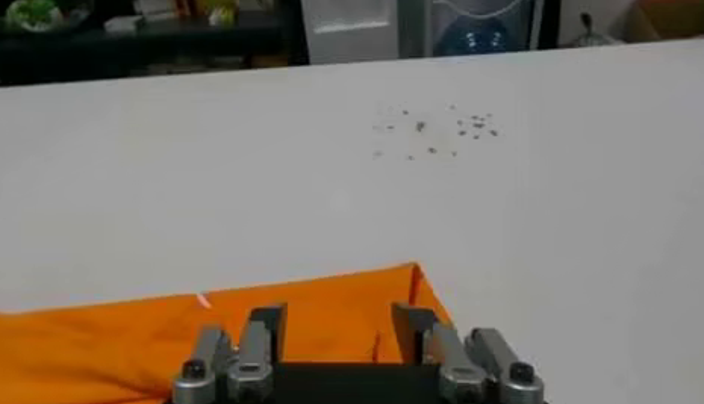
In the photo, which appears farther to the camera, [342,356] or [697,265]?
[697,265]

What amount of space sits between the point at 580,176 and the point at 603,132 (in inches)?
2.78

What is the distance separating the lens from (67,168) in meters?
0.511

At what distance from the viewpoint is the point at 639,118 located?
0.475m

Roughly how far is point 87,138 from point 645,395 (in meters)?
0.567

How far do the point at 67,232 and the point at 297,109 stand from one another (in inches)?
10.37

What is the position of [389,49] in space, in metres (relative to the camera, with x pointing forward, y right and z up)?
(1.617, 0.118, 0.490)

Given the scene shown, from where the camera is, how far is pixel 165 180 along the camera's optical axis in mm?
476

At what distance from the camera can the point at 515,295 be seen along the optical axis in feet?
1.109

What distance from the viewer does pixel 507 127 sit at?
1.596 ft

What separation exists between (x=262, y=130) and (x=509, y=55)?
0.302 metres

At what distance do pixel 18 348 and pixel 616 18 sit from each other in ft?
6.808

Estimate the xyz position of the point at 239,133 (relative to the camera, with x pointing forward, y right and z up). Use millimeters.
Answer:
(526, -120, 72)

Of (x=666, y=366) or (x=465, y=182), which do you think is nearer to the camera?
(x=666, y=366)

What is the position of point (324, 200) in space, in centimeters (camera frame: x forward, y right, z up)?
(42.9, -2.4, 0.1)

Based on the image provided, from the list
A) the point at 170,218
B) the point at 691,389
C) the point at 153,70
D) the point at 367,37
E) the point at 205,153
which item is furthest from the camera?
the point at 153,70

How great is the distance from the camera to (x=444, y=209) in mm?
408

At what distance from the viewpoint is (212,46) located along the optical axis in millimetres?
1984

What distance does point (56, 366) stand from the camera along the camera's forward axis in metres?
0.320

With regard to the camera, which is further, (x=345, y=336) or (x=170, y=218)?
(x=170, y=218)

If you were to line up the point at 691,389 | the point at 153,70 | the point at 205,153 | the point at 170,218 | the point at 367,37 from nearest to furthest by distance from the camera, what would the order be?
the point at 691,389, the point at 170,218, the point at 205,153, the point at 367,37, the point at 153,70

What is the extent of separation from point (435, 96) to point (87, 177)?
1.226 ft

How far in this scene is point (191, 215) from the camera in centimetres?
43.2
